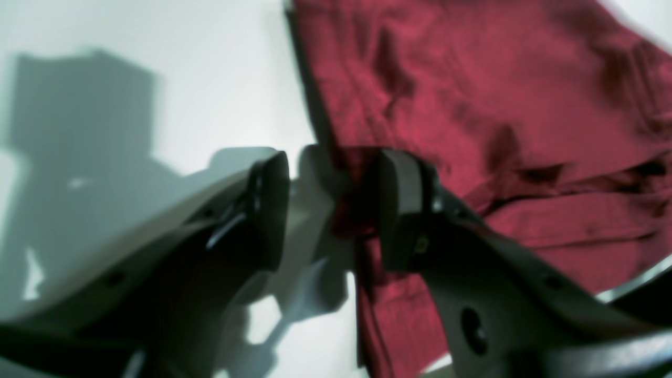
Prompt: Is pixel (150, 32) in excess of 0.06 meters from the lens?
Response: yes

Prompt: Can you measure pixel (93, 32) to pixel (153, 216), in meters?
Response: 0.066 meters

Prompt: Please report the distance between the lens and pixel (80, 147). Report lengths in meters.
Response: 0.096 meters

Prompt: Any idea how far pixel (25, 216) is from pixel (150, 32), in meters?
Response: 0.075 meters

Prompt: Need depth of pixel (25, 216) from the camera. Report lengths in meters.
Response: 0.092 meters

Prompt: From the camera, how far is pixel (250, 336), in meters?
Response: 0.118 meters

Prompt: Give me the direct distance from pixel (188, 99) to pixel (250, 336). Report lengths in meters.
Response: 0.098 meters

